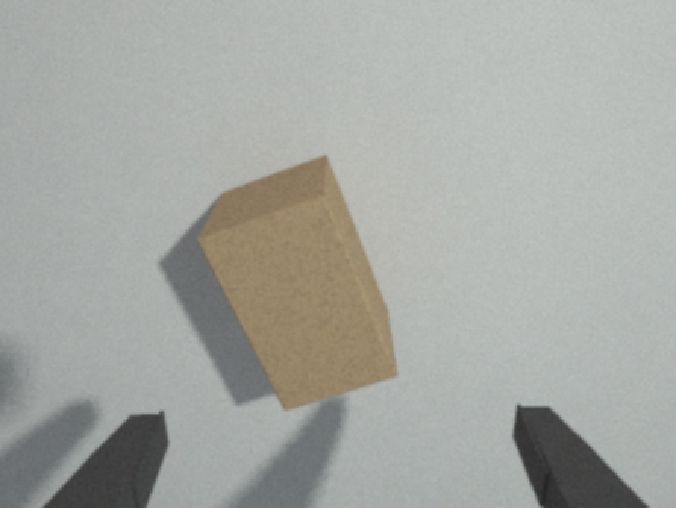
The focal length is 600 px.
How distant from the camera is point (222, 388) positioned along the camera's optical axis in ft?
1.030

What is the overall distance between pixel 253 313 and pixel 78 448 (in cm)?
16.7

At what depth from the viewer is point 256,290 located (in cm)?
22.7

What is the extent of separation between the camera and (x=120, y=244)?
0.280 m

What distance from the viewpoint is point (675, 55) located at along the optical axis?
0.802 ft

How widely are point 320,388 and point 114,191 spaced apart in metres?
0.126

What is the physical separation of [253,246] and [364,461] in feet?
0.561

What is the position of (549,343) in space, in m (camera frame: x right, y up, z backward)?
(0.108, -0.045, -0.303)

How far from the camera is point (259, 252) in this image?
22.1 cm

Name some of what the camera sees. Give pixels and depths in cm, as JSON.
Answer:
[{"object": "box", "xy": [300, 284], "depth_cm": 22.6}]

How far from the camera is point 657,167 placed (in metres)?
0.265

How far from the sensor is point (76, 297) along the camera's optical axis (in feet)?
0.957

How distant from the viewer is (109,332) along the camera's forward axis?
0.300m

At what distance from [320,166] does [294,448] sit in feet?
0.542

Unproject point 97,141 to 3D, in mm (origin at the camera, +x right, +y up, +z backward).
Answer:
(-103, 48, -260)
